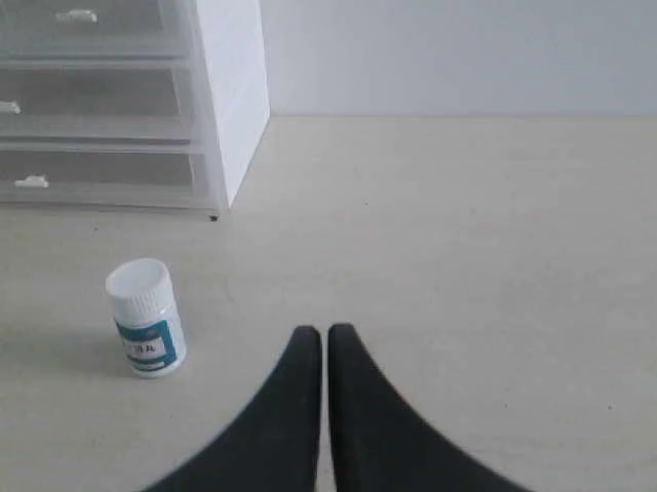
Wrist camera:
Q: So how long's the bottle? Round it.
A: 8 cm
